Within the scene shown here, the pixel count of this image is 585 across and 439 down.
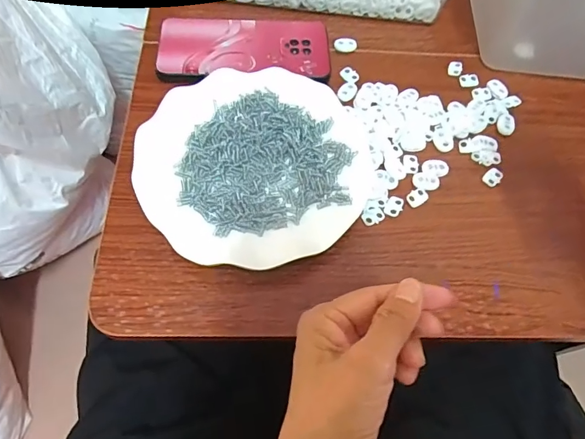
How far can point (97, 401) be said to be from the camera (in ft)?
1.263

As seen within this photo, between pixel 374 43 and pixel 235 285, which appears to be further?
pixel 374 43

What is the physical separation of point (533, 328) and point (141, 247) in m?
0.299

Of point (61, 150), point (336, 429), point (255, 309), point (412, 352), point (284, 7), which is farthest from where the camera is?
point (61, 150)

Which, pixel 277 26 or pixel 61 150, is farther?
pixel 61 150

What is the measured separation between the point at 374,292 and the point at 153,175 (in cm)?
19.3

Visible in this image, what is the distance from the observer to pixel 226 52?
0.411 metres

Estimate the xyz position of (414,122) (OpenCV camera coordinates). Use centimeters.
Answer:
(11.1, -8.8, 38.9)

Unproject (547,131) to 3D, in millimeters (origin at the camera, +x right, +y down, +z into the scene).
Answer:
(236, -81, 399)

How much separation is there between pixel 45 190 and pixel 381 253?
53.7 cm

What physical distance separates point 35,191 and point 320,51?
47.4cm

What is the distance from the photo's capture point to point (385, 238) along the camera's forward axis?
343 mm

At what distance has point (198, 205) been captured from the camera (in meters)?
0.330

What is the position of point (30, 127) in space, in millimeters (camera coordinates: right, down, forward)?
(-353, -124, 570)

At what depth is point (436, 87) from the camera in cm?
42.0

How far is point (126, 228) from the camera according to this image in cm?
33.3

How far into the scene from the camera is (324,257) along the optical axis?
1.098 feet

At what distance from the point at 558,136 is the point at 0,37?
0.643 meters

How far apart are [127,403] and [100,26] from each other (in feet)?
1.931

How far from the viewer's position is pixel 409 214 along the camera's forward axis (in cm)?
35.4

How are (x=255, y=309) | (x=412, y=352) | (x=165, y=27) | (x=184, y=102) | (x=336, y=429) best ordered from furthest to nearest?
(x=165, y=27), (x=184, y=102), (x=255, y=309), (x=412, y=352), (x=336, y=429)

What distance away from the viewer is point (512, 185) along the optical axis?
0.375 metres

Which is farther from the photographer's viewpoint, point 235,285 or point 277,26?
point 277,26
